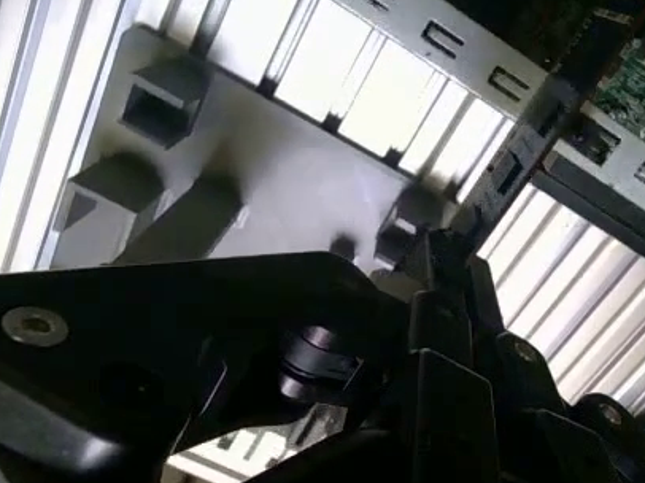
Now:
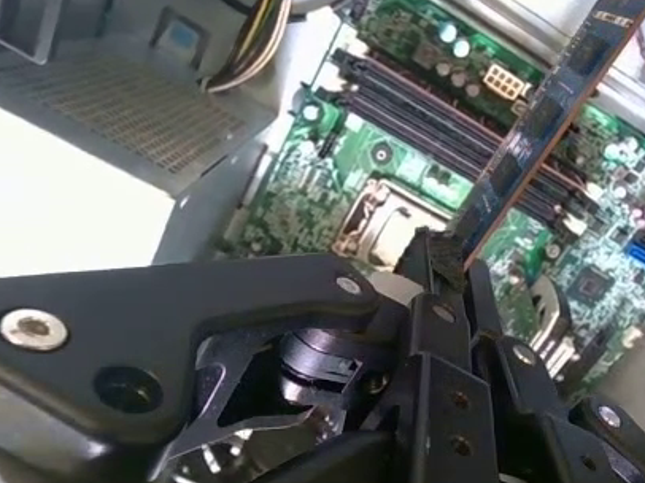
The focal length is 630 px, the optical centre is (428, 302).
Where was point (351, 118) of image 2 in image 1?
out of view
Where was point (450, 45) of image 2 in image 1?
out of view
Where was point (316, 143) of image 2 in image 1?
out of view
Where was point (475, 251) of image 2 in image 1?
moved
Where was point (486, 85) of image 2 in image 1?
out of view
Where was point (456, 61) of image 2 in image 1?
out of view
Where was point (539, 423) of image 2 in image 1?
on the gripper
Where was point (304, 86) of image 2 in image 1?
out of view
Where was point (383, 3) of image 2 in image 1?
out of view
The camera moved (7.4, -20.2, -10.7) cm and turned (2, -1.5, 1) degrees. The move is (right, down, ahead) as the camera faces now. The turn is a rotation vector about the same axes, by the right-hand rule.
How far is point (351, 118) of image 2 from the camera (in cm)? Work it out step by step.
In image 1: out of view, so can't triangulate
Depth ≈ 33.9 cm
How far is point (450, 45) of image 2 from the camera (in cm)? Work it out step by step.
In image 1: out of view, so can't triangulate
Depth ≈ 31.8 cm
